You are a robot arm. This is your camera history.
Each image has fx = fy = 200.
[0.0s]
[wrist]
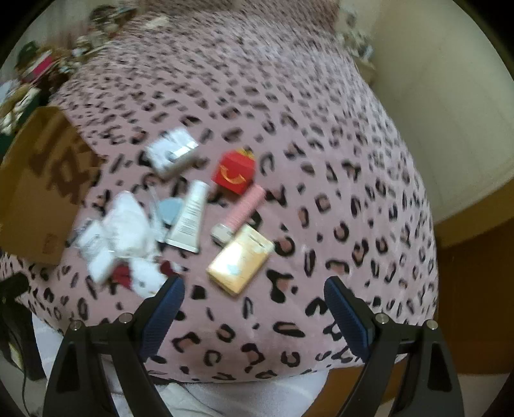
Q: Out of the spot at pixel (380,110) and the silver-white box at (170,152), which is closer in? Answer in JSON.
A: {"estimate": "silver-white box at (170,152)"}
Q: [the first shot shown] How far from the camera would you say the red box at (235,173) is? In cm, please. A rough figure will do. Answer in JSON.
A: {"estimate_cm": 27}
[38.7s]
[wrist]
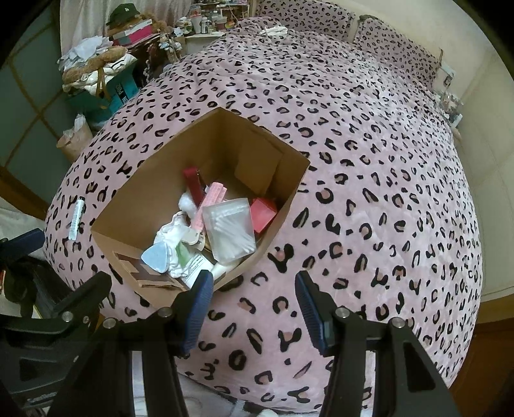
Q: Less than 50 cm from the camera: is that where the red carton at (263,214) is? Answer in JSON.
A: {"estimate": true}
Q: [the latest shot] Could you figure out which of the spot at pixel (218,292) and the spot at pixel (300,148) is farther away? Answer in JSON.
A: {"estimate": "spot at pixel (300,148)"}
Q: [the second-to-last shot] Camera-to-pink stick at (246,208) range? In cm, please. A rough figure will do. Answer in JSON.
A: {"estimate_cm": 28}
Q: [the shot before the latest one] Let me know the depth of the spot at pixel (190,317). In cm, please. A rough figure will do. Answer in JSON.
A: {"estimate_cm": 24}
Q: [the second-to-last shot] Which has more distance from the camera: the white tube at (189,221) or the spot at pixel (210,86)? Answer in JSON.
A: {"estimate": "spot at pixel (210,86)"}
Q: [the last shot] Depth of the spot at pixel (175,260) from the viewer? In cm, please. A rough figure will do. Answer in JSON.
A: {"estimate_cm": 27}
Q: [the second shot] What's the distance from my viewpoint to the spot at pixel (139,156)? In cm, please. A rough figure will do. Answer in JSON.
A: {"estimate_cm": 39}
